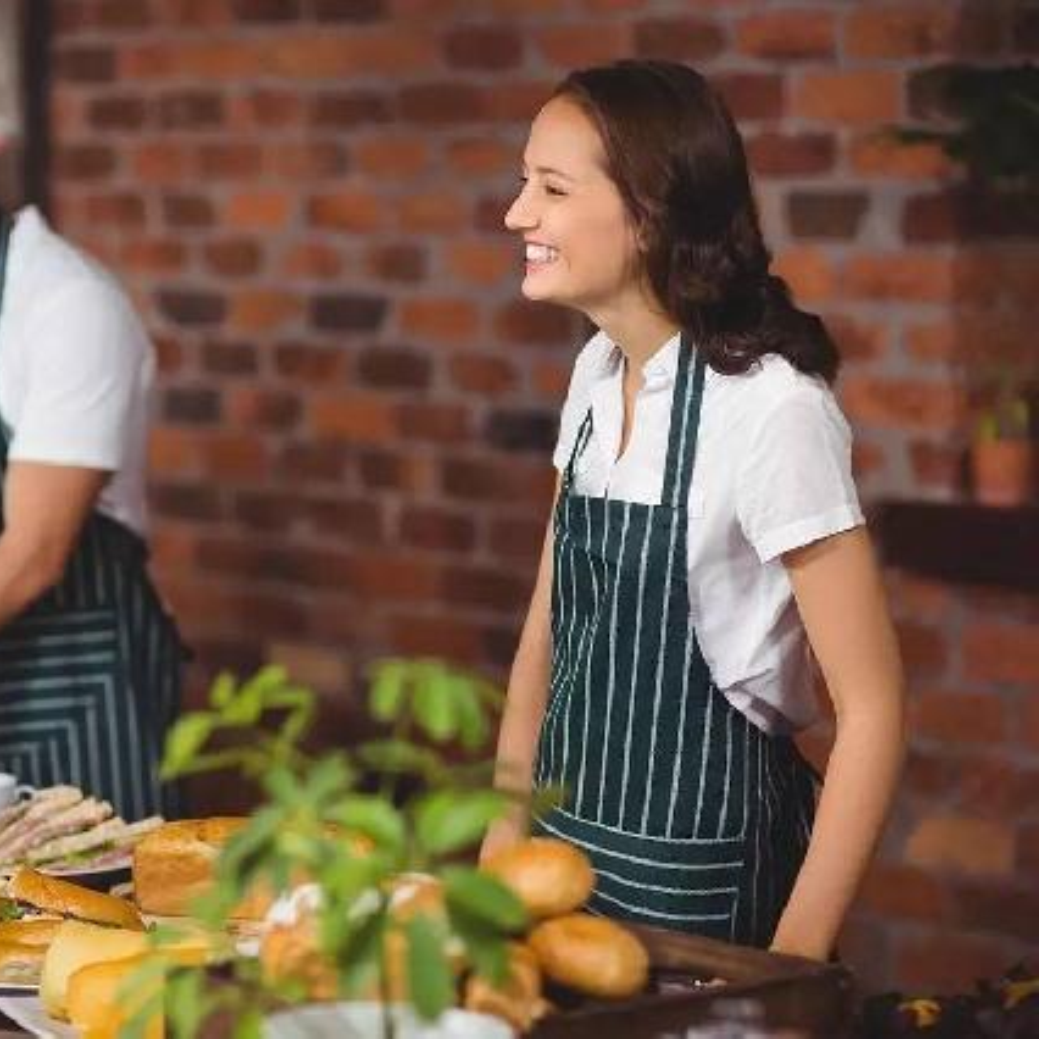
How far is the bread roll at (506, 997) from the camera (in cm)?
185.7
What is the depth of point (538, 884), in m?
1.997
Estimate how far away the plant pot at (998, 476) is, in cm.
373.6
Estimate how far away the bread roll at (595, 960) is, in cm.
194.6
